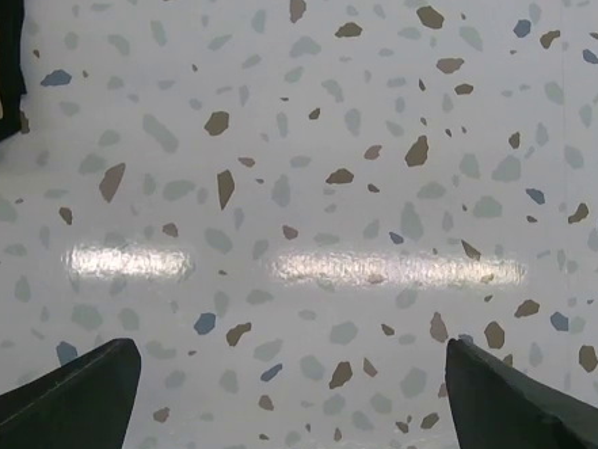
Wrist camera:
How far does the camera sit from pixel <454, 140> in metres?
About 0.378 m
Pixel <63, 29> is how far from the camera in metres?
About 0.371 m
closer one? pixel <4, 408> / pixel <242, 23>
Pixel <4, 408>
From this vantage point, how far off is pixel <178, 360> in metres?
About 0.339 m
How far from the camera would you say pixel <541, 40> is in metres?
About 0.396 m
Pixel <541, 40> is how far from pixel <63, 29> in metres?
About 0.342 m
